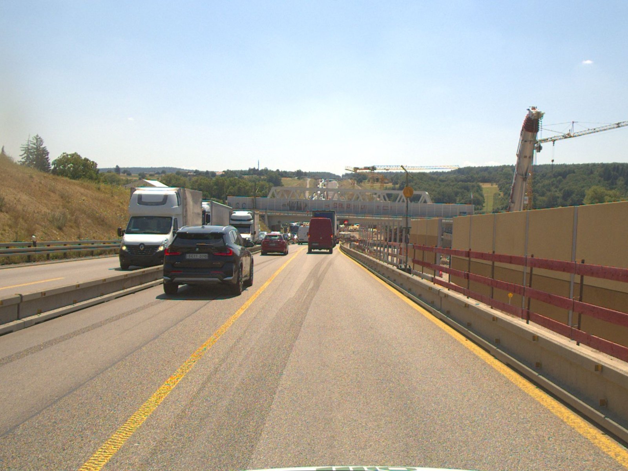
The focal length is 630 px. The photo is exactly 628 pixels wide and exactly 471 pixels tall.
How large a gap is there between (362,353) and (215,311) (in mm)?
4890

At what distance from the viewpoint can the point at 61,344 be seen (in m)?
8.70

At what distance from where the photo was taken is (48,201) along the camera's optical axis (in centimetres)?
4970

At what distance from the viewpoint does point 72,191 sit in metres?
59.6

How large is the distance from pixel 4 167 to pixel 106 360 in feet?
158

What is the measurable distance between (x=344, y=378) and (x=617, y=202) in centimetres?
1472

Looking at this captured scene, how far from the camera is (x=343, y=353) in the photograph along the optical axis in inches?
319

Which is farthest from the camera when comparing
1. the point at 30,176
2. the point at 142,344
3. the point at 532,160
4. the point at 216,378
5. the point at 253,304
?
the point at 30,176

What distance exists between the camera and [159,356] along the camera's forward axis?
767 centimetres

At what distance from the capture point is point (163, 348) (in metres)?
8.31

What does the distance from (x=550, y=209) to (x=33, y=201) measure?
3743cm

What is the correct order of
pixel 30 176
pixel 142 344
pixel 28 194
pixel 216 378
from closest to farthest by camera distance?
pixel 216 378 → pixel 142 344 → pixel 28 194 → pixel 30 176

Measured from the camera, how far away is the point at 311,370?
7.13m

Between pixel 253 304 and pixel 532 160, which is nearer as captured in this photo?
pixel 253 304

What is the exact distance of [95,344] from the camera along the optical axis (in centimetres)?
854

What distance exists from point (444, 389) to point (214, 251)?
28.6 feet

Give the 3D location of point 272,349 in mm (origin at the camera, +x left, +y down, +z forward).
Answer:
(540, 1409, 8204)

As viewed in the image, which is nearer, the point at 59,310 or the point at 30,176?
the point at 59,310

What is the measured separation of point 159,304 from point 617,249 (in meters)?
13.1

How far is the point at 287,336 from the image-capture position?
9368 mm

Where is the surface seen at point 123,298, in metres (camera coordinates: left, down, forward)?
(4.31, 1.36, 14.47)

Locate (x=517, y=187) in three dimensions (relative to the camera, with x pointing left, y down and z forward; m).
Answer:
(-14.68, -3.34, 45.34)
